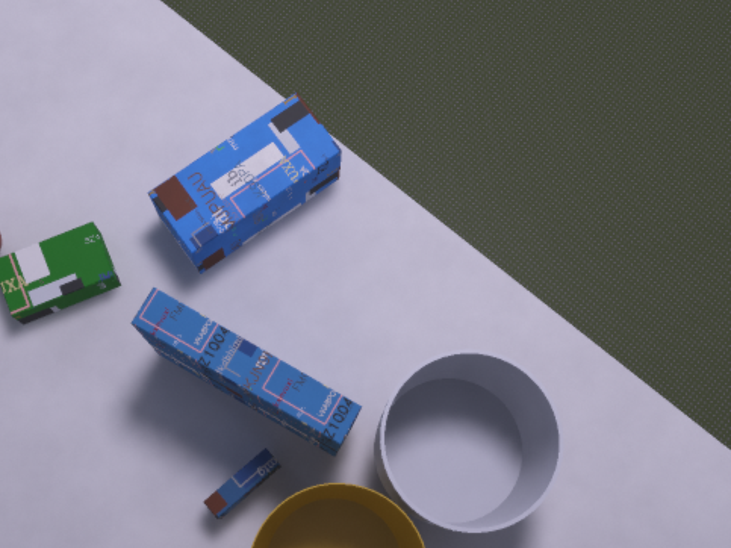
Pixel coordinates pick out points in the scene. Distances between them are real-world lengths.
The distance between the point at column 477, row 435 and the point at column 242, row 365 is 231 millimeters.
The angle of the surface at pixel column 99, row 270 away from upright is 89°.
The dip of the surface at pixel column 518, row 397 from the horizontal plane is 88°.
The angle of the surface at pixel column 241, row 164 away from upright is 90°.
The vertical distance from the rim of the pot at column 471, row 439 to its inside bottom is 103 millimeters.
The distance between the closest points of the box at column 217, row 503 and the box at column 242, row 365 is 24 millimeters.
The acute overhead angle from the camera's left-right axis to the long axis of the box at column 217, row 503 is 42°.
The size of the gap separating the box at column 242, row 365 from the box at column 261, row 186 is 49 millimeters.
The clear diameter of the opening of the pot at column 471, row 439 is 129 millimeters.
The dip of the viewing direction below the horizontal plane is 74°.
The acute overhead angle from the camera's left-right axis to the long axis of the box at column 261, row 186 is 37°.
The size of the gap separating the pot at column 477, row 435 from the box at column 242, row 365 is 17 millimeters.
